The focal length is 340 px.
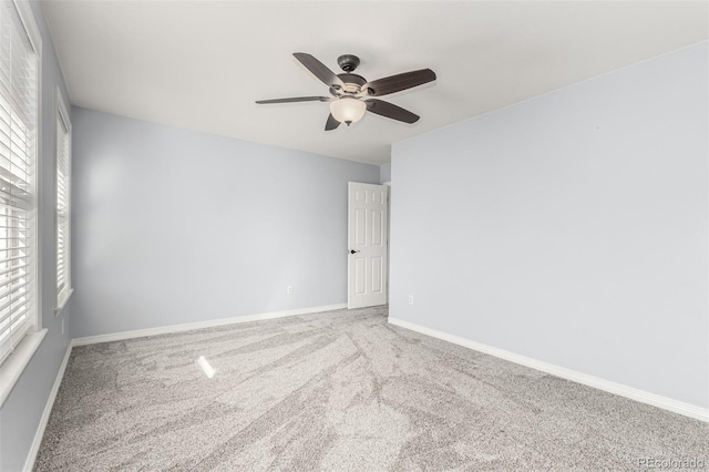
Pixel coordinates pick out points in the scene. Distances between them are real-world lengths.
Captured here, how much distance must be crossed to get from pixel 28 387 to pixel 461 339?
339 cm

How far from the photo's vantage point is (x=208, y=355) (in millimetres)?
3248

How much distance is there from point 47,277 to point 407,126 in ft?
11.2

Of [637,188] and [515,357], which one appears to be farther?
[515,357]

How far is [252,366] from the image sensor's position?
2.98m

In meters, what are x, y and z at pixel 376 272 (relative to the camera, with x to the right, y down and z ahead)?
(0.36, 0.60, 5.64)

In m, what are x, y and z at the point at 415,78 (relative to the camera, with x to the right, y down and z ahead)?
(0.37, -0.94, 2.01)

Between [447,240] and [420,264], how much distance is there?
0.49 metres

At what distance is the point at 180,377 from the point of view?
2748 mm

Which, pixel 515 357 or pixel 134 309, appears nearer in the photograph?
pixel 515 357

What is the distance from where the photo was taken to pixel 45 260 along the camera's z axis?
2.04 meters

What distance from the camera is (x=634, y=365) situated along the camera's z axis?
2443mm

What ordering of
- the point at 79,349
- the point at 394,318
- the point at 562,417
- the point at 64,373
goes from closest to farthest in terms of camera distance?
the point at 562,417
the point at 64,373
the point at 79,349
the point at 394,318

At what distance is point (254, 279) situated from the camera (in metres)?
4.56

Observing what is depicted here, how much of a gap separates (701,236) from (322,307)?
4205 millimetres

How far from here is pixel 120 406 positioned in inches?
89.5

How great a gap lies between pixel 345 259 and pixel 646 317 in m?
3.80

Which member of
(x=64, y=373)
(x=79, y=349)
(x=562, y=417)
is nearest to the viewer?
(x=562, y=417)

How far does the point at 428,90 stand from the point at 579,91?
1.22m

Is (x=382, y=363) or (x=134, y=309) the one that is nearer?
(x=382, y=363)

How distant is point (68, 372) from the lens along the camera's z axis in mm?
2771

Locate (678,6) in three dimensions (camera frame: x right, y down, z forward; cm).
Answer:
(180, -128, 187)

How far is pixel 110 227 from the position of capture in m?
3.59
